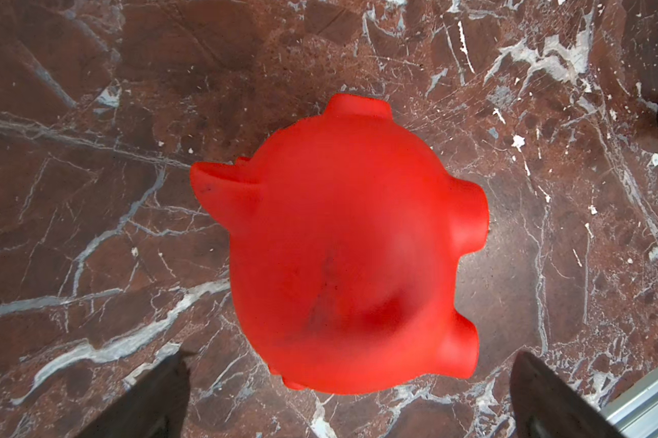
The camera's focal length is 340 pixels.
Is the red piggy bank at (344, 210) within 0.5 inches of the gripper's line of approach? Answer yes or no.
no
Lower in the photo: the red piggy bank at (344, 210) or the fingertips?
the fingertips
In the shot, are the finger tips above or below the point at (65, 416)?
above
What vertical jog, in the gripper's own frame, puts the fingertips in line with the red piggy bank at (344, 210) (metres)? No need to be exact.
up 0.03
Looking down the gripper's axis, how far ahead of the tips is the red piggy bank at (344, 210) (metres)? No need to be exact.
0.03
